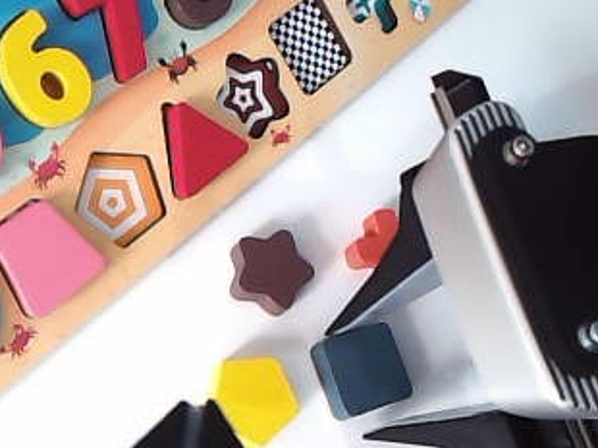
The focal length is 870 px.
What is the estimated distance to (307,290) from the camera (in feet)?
1.104

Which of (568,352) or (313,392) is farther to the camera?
(313,392)

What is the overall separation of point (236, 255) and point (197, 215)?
2.0 centimetres

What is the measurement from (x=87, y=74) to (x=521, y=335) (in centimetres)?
17.1

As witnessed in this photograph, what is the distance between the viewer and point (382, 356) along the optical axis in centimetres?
32.5

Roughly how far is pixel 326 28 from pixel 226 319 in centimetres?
13.1

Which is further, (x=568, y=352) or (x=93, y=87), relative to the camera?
(x=93, y=87)

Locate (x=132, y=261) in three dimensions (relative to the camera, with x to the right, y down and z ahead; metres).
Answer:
(-0.058, 0.013, 0.301)

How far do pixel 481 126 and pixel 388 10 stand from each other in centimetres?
19.4

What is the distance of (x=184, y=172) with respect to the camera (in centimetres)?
30.8

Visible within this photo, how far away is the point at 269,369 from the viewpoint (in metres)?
0.305

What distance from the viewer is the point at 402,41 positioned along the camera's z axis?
390mm

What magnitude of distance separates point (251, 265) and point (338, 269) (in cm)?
4.4

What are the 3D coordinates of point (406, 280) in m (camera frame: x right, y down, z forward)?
(0.034, 0.018, 0.281)

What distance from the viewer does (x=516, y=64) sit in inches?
16.70

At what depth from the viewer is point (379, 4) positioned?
38.8cm

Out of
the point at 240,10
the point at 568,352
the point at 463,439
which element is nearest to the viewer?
the point at 568,352

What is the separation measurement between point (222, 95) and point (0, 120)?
0.279 feet

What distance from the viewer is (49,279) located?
27.7 cm

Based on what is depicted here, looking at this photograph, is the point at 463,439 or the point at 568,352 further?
the point at 463,439

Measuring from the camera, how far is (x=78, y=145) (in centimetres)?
29.4

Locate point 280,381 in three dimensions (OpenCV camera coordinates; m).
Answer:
(-0.006, 0.056, 0.306)

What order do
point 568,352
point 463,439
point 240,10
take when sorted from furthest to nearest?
point 240,10, point 463,439, point 568,352
